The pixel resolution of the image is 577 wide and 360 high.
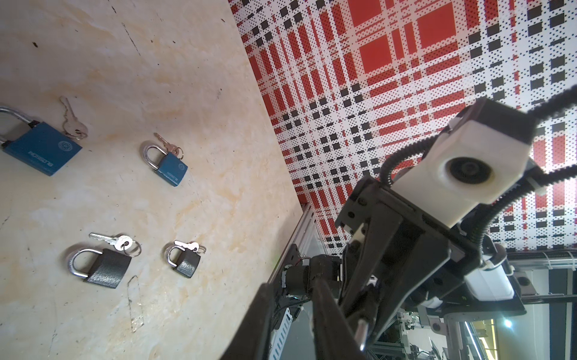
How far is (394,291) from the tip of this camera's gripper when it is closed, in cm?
7.1

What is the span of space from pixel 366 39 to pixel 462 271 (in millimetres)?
574

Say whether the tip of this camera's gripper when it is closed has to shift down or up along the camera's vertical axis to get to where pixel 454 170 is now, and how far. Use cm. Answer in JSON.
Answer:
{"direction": "up", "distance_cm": 5.5}

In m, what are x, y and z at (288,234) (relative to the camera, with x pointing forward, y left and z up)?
(0.592, 0.014, -0.154)

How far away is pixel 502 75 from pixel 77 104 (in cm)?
80.2

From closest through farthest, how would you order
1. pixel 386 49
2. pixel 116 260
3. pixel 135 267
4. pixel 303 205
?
pixel 116 260 < pixel 135 267 < pixel 386 49 < pixel 303 205

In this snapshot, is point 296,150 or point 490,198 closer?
point 490,198

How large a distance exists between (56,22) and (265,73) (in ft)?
1.618

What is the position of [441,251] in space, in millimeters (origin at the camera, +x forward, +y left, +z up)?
(138, -101, -47)

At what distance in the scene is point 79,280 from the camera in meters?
0.204

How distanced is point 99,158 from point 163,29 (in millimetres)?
247

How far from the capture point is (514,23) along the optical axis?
448mm

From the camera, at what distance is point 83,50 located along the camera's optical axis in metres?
0.244

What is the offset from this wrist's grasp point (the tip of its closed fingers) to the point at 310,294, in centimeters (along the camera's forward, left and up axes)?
(34.1, -3.8, -18.2)

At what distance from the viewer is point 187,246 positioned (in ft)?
1.013

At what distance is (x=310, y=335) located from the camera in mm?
578

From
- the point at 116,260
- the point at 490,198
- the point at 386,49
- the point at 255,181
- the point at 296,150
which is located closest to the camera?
the point at 490,198

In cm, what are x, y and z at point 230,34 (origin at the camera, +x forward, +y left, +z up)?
(53.4, 16.5, 35.4)

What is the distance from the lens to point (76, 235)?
20.8 centimetres

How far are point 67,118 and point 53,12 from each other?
0.116 metres

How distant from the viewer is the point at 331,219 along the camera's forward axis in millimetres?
781

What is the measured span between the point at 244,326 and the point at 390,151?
0.656 metres

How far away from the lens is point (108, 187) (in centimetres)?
23.9

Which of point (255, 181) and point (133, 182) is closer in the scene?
point (133, 182)

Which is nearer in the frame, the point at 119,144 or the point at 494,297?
the point at 119,144

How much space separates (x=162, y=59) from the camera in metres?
0.339

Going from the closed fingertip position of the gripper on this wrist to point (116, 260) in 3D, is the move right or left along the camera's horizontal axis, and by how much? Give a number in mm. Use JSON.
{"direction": "left", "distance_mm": 194}
